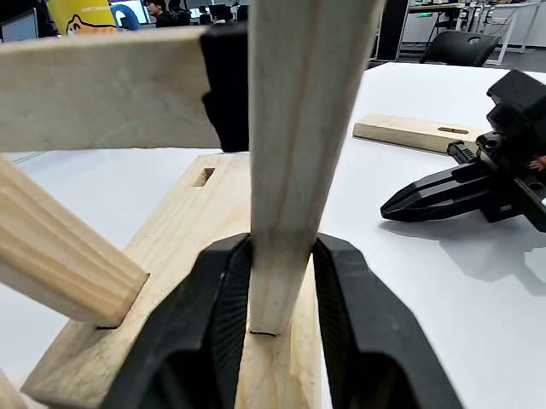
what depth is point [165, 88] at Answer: ~6.4 centimetres.
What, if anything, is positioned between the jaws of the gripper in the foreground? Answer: A pale wooden post is positioned between the jaws.
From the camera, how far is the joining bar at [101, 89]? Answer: ~6.5 centimetres.
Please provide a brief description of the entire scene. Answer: Several pale wooden pieces, including a slotted board with upright parts, are positioned on a white table as though being assembled. Two black jaws extend into the foreground, and another black gripper-like device is visible at the right near a separate piece of wood. Chairs and other furniture appear in the background.
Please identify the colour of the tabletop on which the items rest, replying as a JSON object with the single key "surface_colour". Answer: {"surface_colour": "white"}
